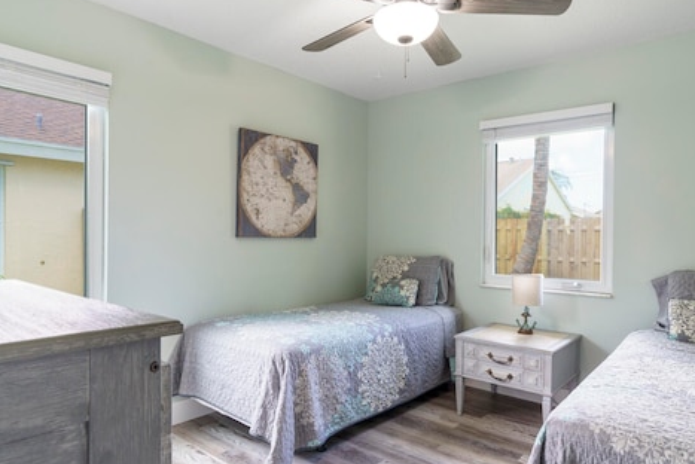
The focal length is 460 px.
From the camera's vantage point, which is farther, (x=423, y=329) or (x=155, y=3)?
(x=423, y=329)

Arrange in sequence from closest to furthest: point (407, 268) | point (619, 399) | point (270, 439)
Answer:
1. point (619, 399)
2. point (270, 439)
3. point (407, 268)

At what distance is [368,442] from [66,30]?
9.12 feet

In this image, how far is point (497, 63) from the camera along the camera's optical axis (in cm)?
328

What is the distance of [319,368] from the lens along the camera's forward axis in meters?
2.44

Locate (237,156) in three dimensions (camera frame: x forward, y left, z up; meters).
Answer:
(3.23, 0.76, 0.52)

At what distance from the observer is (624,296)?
2.96 m

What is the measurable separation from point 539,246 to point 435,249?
0.83 meters

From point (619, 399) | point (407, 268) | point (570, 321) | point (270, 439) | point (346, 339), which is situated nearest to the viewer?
point (619, 399)

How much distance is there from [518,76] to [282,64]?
5.73 feet

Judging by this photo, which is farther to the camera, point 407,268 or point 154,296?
point 407,268

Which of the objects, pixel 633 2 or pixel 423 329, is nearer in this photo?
pixel 633 2

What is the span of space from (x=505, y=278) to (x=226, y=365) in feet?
6.94

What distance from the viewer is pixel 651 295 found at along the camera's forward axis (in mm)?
2863

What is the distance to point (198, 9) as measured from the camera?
102 inches

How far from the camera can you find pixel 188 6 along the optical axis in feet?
8.43

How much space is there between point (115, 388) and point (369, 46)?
113 inches

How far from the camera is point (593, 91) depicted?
3.09 metres

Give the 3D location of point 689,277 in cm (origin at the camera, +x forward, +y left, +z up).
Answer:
(261, -196, -26)

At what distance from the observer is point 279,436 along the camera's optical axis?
2.17m

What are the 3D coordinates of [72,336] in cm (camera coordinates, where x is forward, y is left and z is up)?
(53, 32, -12)

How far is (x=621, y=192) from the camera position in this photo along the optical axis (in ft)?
9.80

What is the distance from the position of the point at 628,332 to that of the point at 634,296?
0.77 ft
